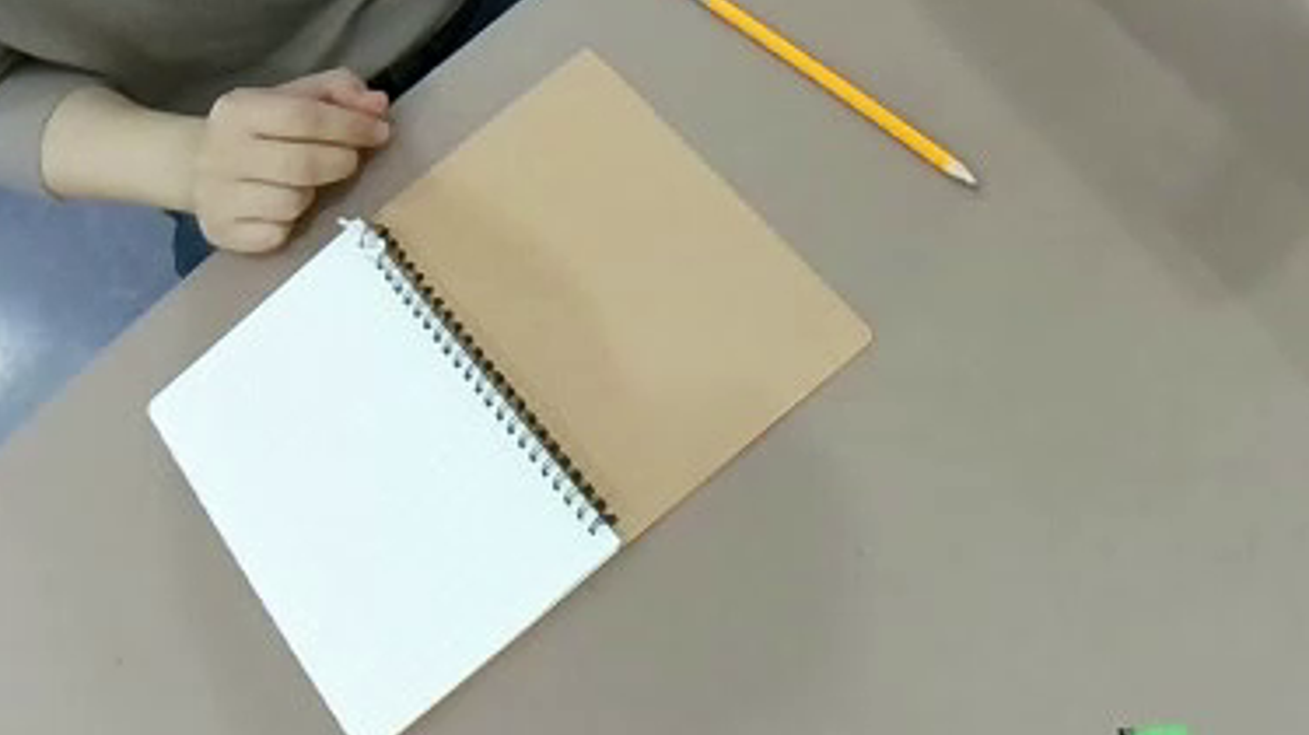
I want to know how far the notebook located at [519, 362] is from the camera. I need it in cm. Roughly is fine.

I'd say 56 centimeters.

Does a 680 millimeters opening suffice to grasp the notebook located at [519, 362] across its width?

Yes

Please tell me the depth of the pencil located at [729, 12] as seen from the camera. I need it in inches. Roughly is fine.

23 inches or so.

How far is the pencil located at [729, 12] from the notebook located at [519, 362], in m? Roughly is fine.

I'd say 0.20 meters.

